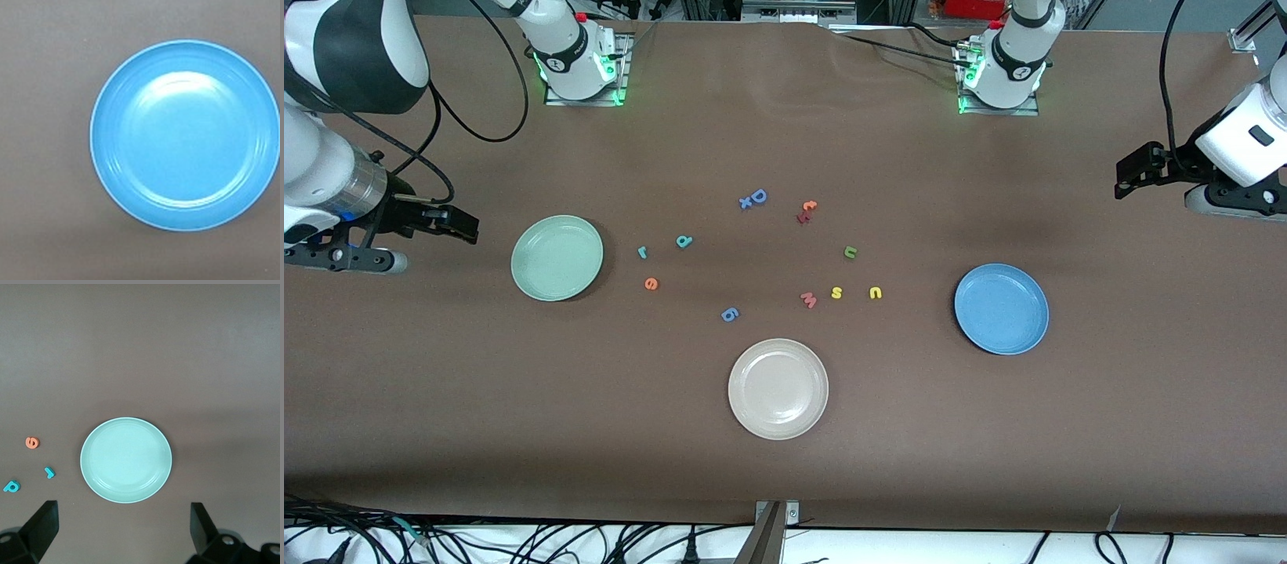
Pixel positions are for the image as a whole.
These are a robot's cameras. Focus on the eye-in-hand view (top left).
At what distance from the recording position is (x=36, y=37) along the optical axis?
56.7 cm

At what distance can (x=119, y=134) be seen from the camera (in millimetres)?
564

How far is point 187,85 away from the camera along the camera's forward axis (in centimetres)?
56.1

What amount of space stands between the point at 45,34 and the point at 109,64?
0.242 feet

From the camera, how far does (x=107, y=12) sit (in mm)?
564

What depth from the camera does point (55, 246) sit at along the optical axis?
58.3 cm

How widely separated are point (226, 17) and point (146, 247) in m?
0.26

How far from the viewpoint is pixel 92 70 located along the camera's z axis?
0.57m

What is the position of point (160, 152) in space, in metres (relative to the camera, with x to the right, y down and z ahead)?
(0.022, 0.014, 0.567)

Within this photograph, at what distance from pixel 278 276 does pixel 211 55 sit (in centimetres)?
25.5

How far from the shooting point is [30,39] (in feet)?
1.86

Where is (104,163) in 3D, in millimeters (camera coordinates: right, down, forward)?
(-37, 25, 557)

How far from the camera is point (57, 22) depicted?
22.27 inches

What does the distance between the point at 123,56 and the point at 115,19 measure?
38mm

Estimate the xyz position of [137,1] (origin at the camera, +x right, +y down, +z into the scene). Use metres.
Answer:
(-0.003, -0.142, 0.563)

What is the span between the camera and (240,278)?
1.909ft

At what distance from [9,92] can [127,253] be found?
21.7cm

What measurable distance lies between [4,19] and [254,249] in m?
0.36
